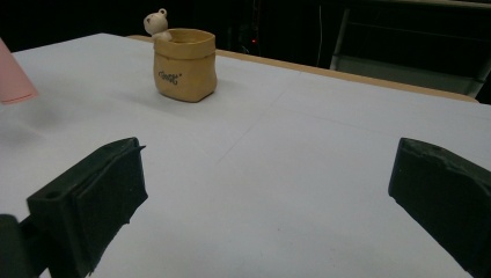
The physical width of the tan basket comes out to 7.6 cm.
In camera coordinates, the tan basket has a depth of 30.8 cm.
